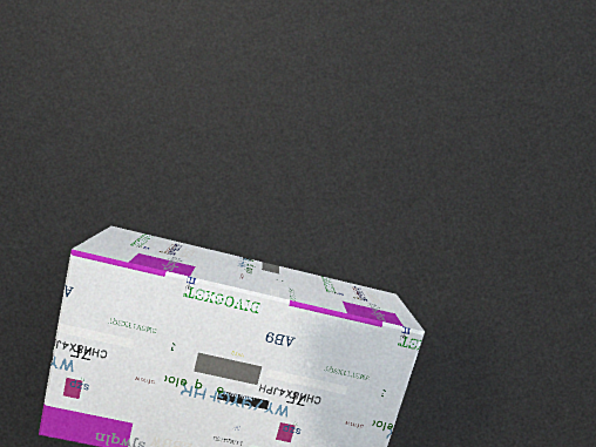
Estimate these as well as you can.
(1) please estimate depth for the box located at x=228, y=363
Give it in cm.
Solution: 12.8
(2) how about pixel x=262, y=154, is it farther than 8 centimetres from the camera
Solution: Yes.
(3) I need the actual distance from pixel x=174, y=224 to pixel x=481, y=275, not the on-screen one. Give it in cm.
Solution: 9.8
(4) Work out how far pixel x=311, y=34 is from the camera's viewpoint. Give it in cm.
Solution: 14.6
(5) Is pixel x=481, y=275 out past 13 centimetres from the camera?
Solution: Yes.
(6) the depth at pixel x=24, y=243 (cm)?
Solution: 15.2
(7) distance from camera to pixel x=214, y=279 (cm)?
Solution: 12.7
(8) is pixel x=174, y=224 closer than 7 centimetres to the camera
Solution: No.
